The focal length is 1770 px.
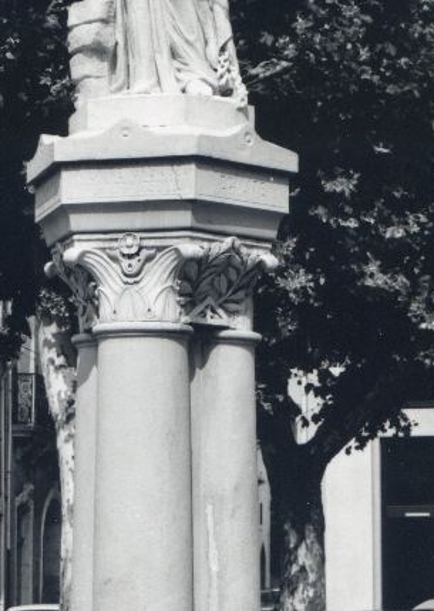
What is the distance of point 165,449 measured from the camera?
6810 mm

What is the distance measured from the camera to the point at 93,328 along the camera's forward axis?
7107 millimetres

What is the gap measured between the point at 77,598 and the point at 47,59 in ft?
37.4

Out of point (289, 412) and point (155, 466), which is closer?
point (155, 466)

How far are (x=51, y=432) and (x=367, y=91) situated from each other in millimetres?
22923

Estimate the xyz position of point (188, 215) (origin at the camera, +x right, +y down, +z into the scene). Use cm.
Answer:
(-11, -35, 700)

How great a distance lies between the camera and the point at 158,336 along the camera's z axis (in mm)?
6943

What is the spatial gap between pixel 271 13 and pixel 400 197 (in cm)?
293

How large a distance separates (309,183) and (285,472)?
710 cm

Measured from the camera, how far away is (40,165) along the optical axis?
7.28 m

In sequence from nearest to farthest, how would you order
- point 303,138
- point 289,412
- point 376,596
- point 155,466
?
point 155,466 < point 303,138 < point 289,412 < point 376,596

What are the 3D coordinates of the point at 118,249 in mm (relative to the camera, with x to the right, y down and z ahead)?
(-389, -220, 7004)

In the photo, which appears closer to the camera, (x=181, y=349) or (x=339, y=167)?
(x=181, y=349)

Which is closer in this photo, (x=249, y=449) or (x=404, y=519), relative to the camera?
(x=249, y=449)

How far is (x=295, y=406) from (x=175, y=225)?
18109 mm

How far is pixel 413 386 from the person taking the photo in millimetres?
25420

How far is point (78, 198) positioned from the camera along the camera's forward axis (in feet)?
23.1

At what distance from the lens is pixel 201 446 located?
7.07m

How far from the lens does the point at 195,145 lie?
6.96 m

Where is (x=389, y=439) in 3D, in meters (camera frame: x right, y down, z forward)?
(3.38, 2.63, 34.85)

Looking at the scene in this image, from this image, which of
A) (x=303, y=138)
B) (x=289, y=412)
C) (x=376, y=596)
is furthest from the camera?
(x=376, y=596)

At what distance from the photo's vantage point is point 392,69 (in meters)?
20.1

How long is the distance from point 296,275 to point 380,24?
304 cm
